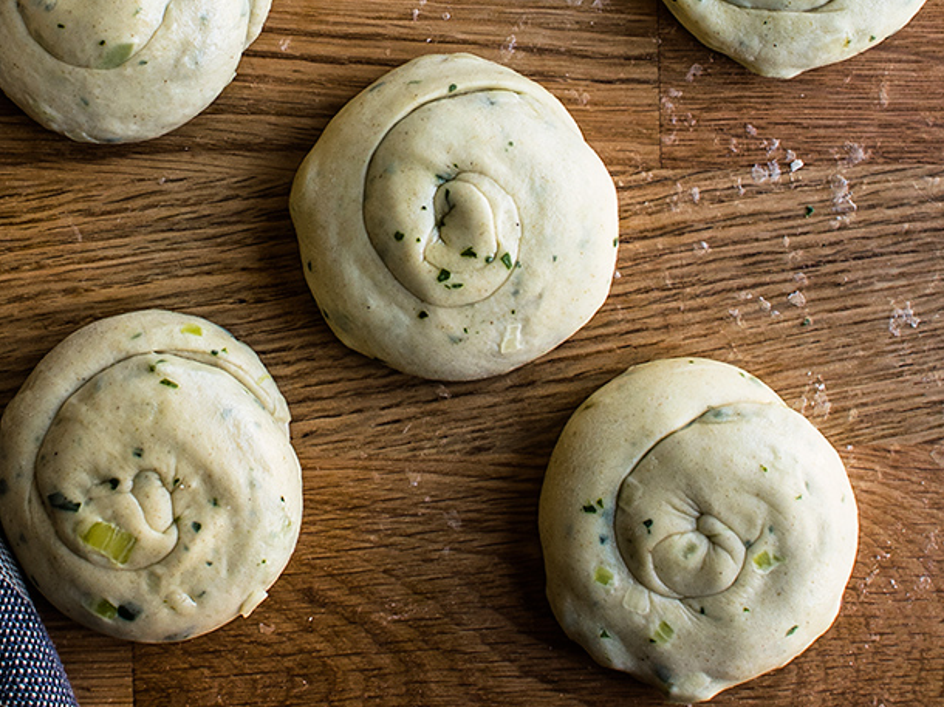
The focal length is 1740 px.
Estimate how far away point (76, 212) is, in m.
0.40
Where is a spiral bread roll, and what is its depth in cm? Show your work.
Position in the image: (694, 526)
Endpoints: (652, 362), (734, 683)
Size in the image = √((734 - 652)² + (683 - 362)²) = 331 px
Physical size ≈ 7.2 cm
Depth = focal length · physical size / size in the image = 1740 · 7.2 / 331 = 37.8 cm
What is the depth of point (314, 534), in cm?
39.5
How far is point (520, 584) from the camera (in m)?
0.40
